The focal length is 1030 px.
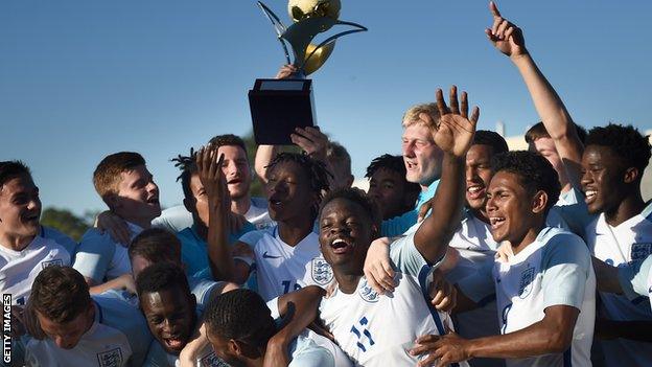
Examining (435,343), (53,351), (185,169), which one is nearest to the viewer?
(435,343)

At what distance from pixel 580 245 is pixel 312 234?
1.93 metres

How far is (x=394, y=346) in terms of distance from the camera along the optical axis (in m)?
5.08

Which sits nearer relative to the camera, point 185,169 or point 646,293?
point 646,293

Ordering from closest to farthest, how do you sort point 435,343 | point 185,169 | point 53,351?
point 435,343 < point 53,351 < point 185,169

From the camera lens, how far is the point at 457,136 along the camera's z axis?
4703 mm

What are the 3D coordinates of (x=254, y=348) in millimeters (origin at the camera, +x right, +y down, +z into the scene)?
(-368, 849, 5293)

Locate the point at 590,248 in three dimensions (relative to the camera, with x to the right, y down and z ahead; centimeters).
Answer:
(159, 39, 620)

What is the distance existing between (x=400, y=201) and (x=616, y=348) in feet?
6.92

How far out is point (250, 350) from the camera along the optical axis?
5.29 metres

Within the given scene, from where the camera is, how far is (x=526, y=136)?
7633 mm

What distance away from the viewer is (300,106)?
7.06m

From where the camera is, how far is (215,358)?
19.1 feet

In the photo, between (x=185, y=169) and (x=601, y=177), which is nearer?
(x=601, y=177)

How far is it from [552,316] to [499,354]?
1.03 ft

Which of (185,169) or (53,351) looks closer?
(53,351)

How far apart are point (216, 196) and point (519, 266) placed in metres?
2.07

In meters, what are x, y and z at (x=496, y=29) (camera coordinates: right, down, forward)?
(1.10, -0.99, 6.61)

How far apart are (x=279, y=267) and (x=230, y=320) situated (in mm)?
1224

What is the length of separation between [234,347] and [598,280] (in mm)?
1996

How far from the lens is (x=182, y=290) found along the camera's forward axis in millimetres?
5871

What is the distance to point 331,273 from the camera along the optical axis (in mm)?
6254

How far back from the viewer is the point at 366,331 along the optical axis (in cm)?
521
